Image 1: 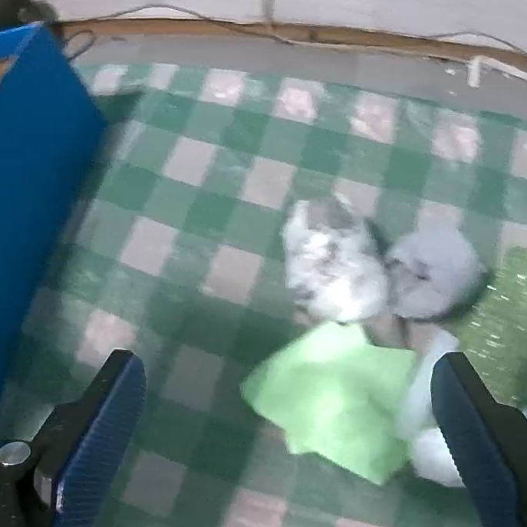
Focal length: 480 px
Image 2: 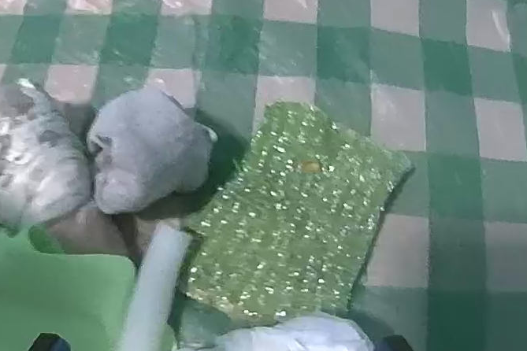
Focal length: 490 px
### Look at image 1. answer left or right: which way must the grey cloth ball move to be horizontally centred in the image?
left

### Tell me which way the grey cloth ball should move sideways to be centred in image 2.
right

